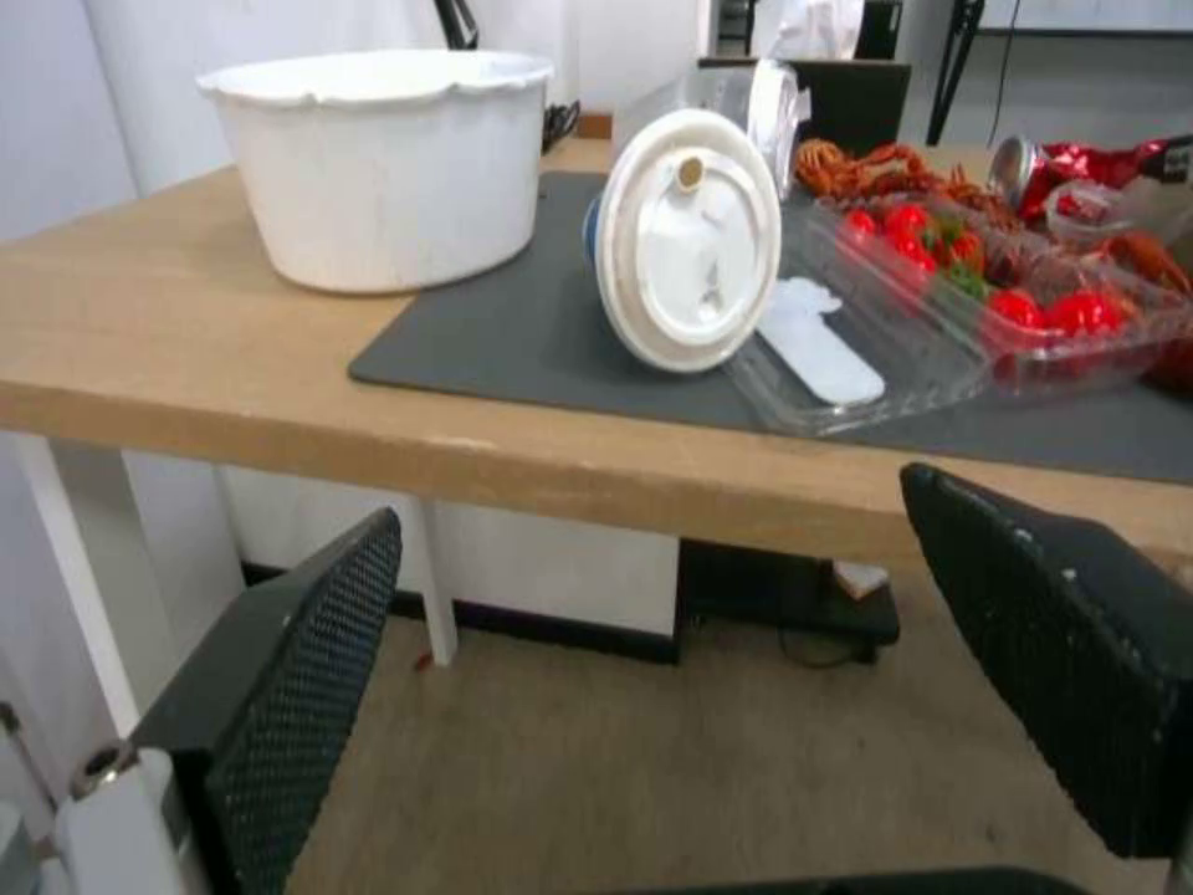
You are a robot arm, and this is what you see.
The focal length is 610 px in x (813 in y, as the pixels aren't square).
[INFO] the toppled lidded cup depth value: 268mm.
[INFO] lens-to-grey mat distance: 335mm.
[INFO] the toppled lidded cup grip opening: 88mm.
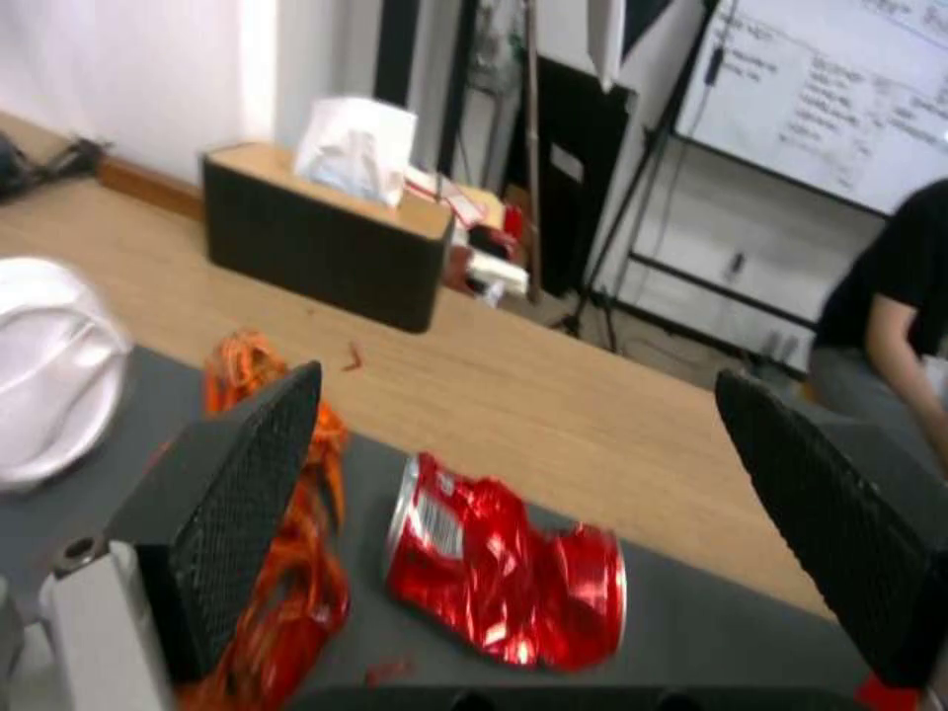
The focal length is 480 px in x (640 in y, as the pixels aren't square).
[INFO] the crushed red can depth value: 248mm.
